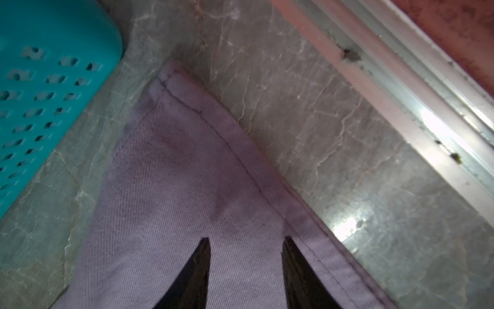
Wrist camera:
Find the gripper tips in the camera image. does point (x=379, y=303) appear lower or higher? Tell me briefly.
Point (x=379, y=303) is lower in the camera image.

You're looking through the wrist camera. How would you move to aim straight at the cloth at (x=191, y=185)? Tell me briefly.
Go 0.034 meters to the left and 0.022 meters up.

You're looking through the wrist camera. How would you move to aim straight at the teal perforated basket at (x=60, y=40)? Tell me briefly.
Go 0.076 meters to the left and 0.094 meters up.

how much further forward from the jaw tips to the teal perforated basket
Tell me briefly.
0.019 meters forward.

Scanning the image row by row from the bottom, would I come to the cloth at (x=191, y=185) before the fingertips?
No.

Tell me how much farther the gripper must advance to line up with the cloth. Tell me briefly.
Looks like 0.026 meters.

